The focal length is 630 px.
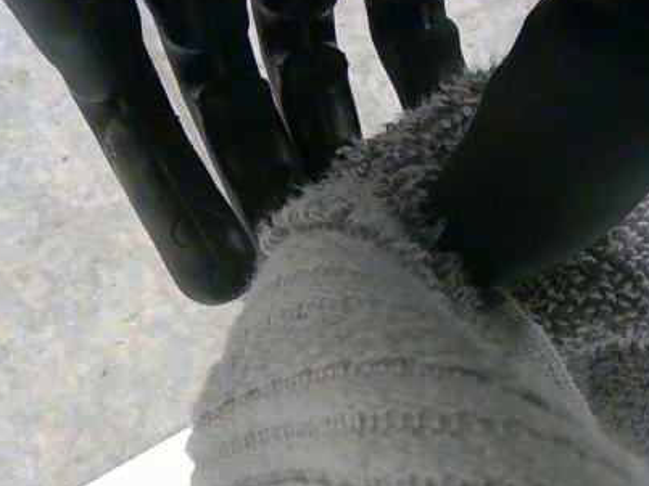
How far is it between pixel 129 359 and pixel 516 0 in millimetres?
655

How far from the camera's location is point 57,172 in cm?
68.0

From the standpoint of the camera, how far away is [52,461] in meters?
0.688

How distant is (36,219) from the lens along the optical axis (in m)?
0.675

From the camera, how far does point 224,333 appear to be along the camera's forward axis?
0.737 meters

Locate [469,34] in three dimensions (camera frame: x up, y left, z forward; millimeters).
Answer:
(265, -186, 811)

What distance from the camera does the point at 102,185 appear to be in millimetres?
692

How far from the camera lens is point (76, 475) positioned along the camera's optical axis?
0.695m

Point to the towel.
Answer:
(483,448)

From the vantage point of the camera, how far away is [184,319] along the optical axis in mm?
723

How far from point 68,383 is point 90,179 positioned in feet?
0.714

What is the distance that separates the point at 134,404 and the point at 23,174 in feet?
0.874

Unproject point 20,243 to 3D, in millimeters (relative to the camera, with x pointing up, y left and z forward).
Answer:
(-2, 306, 672)

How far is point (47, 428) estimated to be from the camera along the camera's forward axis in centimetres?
68.5
